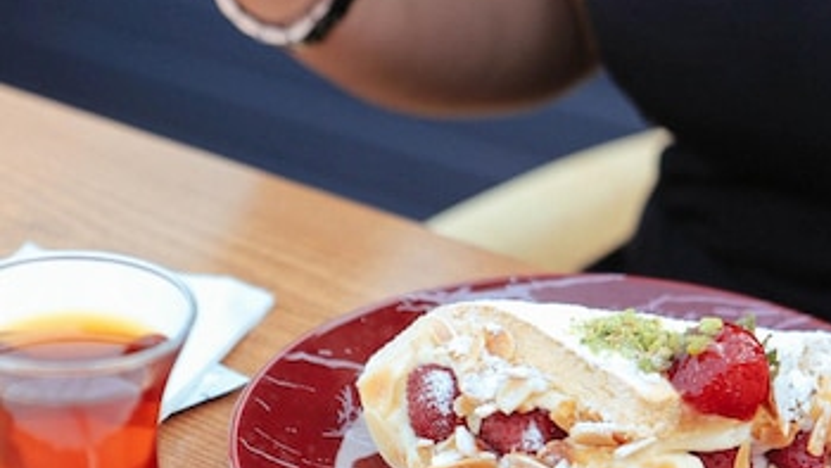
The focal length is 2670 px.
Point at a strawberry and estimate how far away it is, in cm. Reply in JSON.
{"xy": [725, 374], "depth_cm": 67.0}
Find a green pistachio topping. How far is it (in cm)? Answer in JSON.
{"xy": [646, 338], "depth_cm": 69.0}
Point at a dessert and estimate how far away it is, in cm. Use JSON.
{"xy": [616, 419], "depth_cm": 67.2}
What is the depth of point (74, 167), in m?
0.905
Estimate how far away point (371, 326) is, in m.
0.773
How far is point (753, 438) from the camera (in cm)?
69.3
